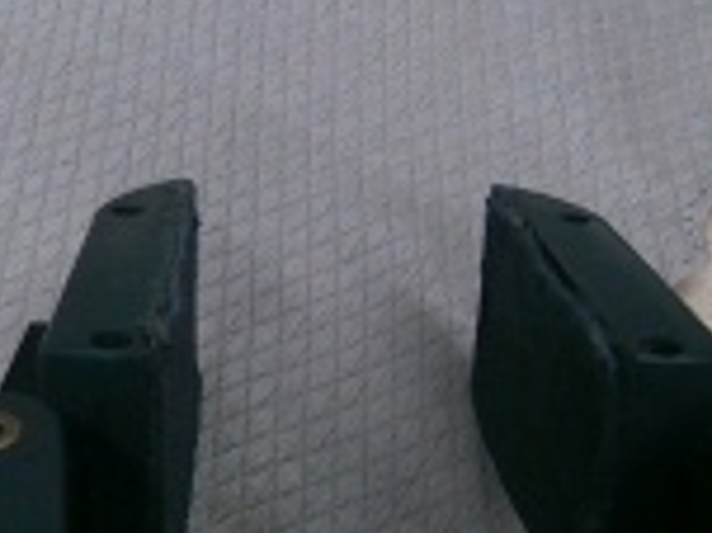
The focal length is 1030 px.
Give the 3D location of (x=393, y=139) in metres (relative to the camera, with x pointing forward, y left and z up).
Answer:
(0.128, -0.004, 0.016)

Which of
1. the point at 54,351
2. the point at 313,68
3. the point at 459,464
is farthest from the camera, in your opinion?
the point at 313,68

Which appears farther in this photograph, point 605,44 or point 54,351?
point 605,44

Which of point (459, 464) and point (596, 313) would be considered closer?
point (596, 313)

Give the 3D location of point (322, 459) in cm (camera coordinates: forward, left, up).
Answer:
(10.8, 0.4, -2.0)

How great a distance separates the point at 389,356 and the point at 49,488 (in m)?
0.06

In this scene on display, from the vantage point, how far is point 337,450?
10.9 cm

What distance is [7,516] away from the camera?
61 millimetres

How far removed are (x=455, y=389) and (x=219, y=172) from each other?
0.125 ft

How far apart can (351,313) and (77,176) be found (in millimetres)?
37

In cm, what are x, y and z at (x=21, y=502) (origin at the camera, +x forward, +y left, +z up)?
(6.2, 2.1, -1.5)

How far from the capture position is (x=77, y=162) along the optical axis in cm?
12.2

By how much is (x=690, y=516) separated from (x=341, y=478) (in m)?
0.04

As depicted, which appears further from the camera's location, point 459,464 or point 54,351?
point 459,464

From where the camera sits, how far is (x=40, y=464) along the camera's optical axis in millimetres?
65

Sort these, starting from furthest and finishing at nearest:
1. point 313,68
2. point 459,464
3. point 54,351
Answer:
point 313,68 > point 459,464 > point 54,351

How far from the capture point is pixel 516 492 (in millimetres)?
91

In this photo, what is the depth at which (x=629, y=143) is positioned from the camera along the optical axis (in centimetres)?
13.1

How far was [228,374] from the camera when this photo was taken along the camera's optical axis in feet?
0.36

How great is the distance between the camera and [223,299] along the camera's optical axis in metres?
0.12

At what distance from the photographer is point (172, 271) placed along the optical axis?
0.08m
